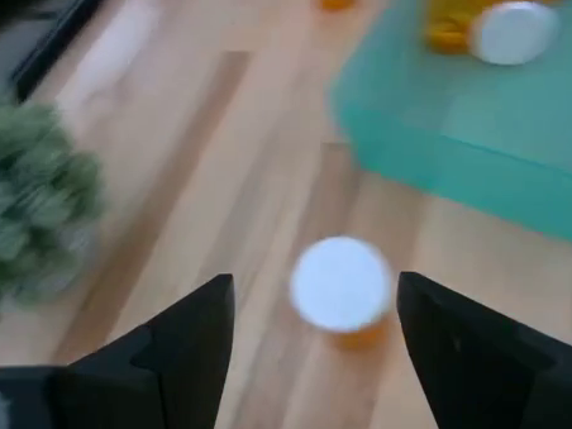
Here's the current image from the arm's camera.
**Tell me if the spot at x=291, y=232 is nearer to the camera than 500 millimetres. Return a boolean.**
true

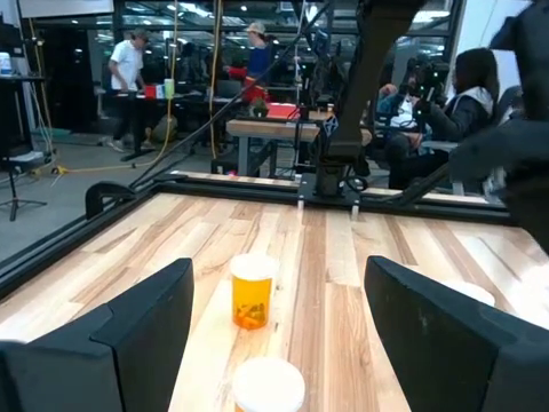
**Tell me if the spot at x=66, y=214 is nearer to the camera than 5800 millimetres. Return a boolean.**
true

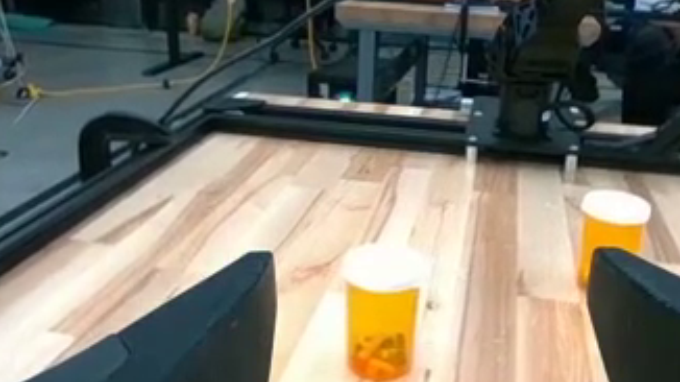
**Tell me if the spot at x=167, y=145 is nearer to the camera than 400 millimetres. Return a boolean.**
false

